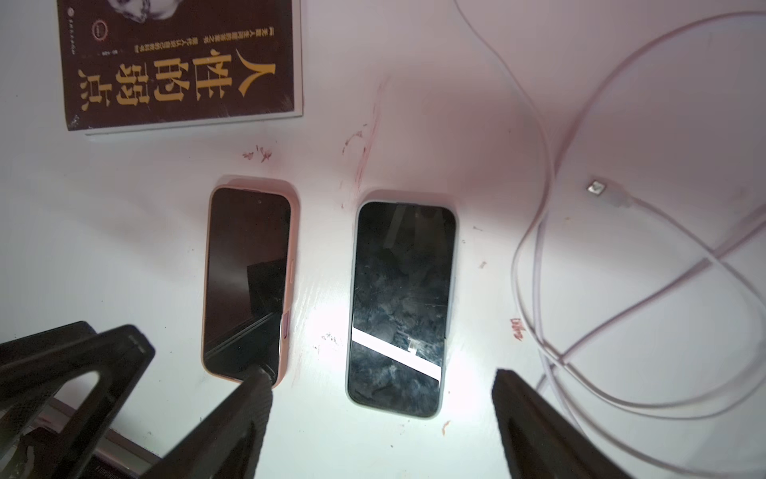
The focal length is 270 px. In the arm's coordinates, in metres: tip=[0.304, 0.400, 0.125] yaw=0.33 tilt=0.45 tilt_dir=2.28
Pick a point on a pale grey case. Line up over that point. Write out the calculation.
Pale grey case: pixel (401, 307)
Going straight down, the gripper lands at: (405, 301)
Error right in the picture ≈ -0.002 m
Error up in the picture ≈ -0.003 m
Picture right, in the arm's axes = (cos(yaw), sin(yaw)) = (cos(0.33), sin(0.33)) = (0.946, 0.324)
Picture up, in the arm's axes = (-sin(yaw), cos(yaw)) = (-0.324, 0.946)
Move = error right * picture right + error up * picture up = -0.002 * (0.946, 0.324) + (-0.003) * (-0.324, 0.946) = (-0.001, -0.003) m
Goal = tip + move = (0.304, 0.400) + (-0.001, -0.003) = (0.303, 0.397) m
Length of the move = sqrt((-0.001)^2 + (-0.003)^2) = 0.003 m
Lined up before the move (within 0.02 m)? 0.003 < 0.02, so yes
